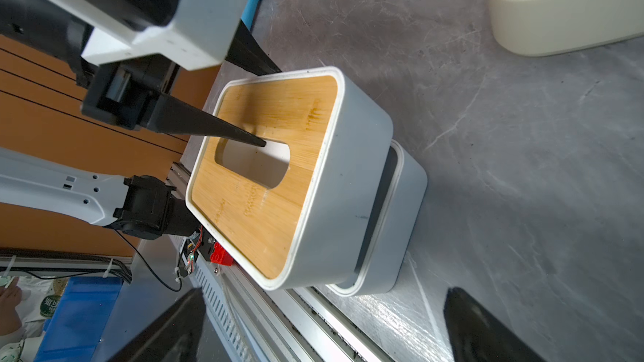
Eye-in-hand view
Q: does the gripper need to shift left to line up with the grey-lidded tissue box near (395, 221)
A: No
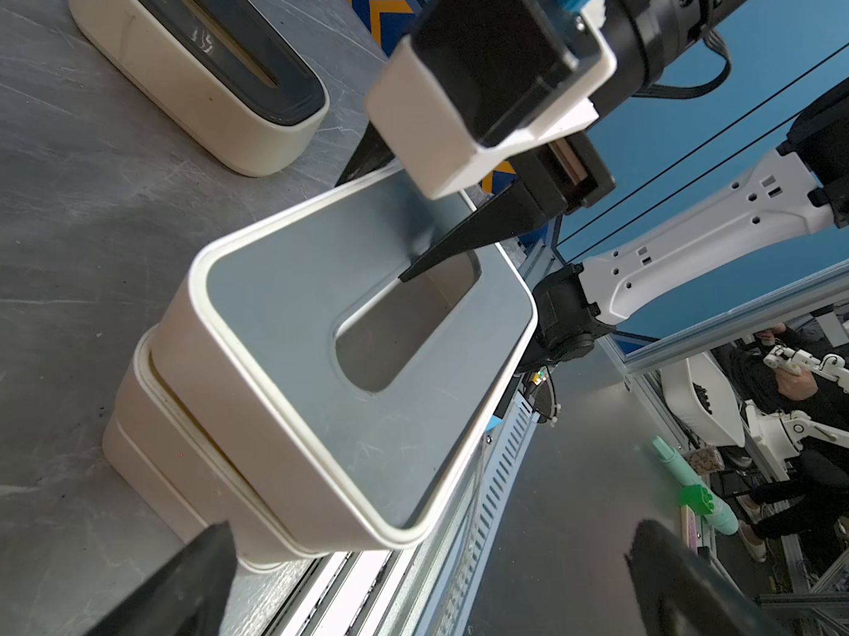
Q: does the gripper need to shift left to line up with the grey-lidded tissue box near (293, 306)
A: Yes
